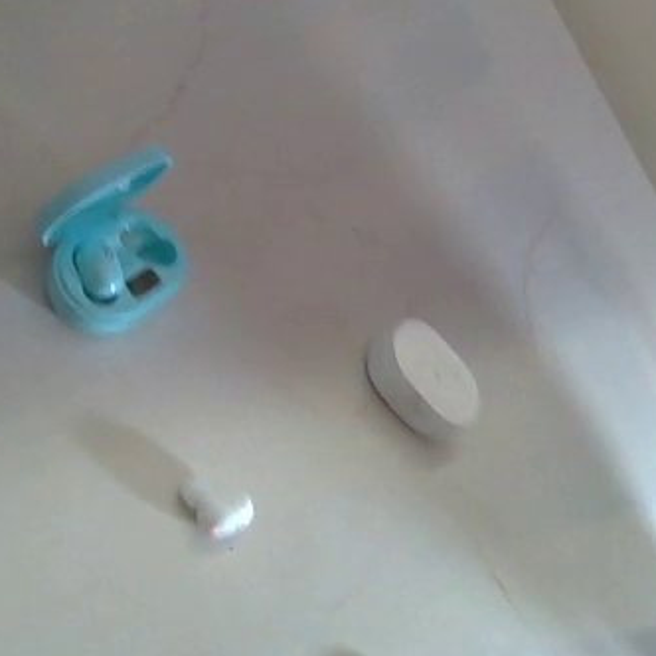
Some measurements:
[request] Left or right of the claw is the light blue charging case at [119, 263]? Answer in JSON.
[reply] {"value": "left"}
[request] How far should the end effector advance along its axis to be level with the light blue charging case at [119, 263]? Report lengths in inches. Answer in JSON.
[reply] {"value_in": 7.5}
